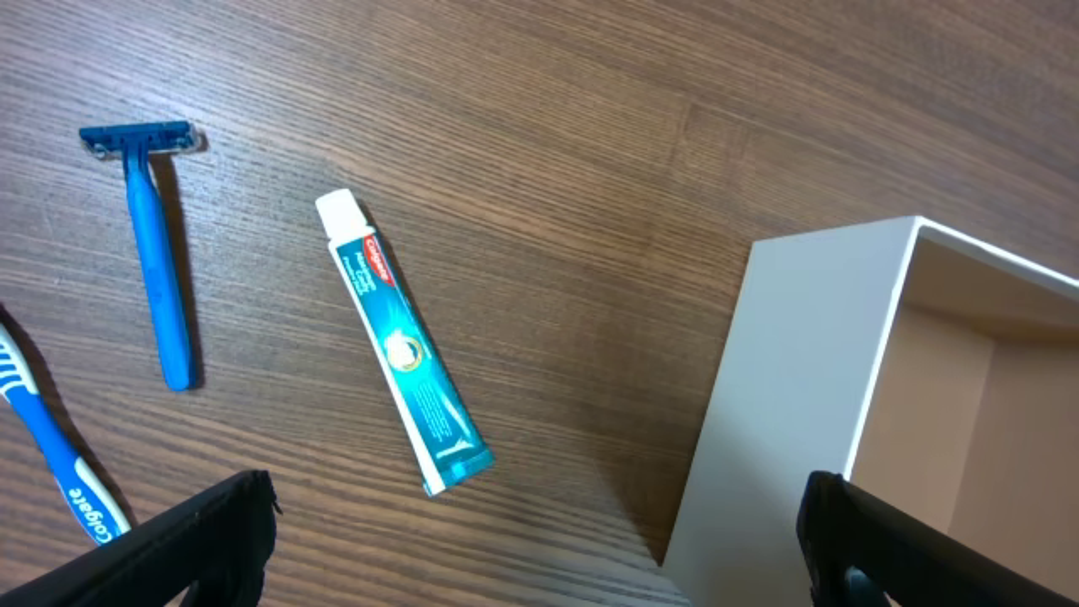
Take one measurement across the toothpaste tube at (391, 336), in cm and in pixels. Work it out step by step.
Real span ~ 14.3 cm
Opposite edges: (322, 198), (462, 479)
Span in the image = sqrt((462 - 322)**2 + (479 - 198)**2) = 314 px
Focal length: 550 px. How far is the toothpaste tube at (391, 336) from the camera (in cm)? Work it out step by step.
Depth = focal length * real span / span in the image = 550 * 14.3 / 314 = 25.0 cm
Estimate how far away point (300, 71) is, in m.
0.246
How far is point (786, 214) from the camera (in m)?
0.304
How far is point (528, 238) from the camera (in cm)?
27.1
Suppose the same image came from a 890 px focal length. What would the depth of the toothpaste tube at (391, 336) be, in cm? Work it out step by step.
Depth = focal length * real span / span in the image = 890 * 14.3 / 314 = 40.5 cm
